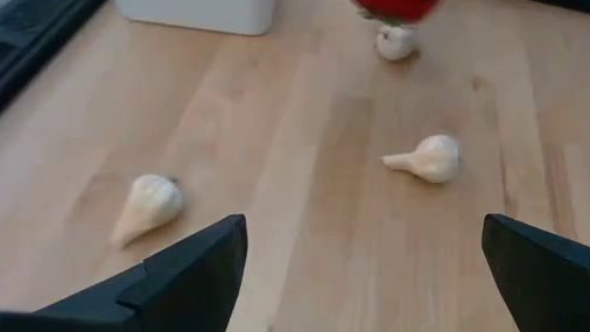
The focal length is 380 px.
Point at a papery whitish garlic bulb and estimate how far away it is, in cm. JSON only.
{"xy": [395, 42], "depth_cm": 44.3}
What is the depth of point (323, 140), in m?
0.383
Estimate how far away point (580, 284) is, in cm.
7.0
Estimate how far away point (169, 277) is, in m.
0.069
